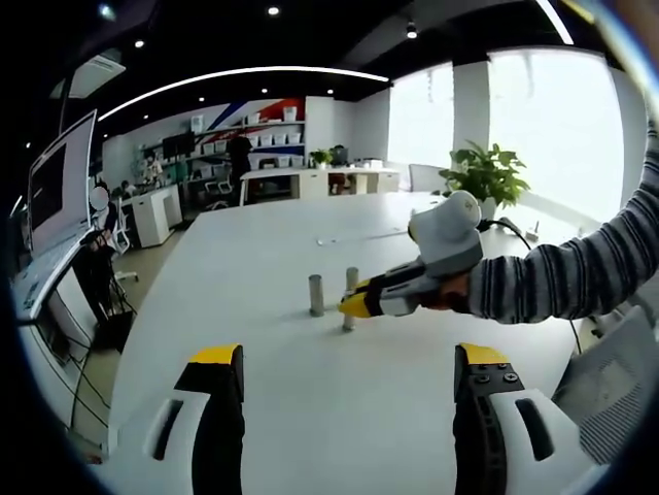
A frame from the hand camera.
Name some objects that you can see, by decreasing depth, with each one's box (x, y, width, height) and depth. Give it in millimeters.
white storage bin: [283, 106, 15, 16]; 4372 mm
white storage bin: [259, 134, 14, 12]; 4284 mm
white office chair: [204, 167, 29, 43]; 3948 mm
green potted plant: [310, 150, 23, 19]; 3180 mm
white cabinet: [291, 170, 37, 29]; 2837 mm
white office chair: [409, 164, 39, 29]; 1680 mm
green potted plant: [440, 141, 90, 79]; 682 mm
silver metal cylinder: [343, 267, 16, 64]; 320 mm
silver metal cylinder: [309, 274, 15, 44]; 299 mm

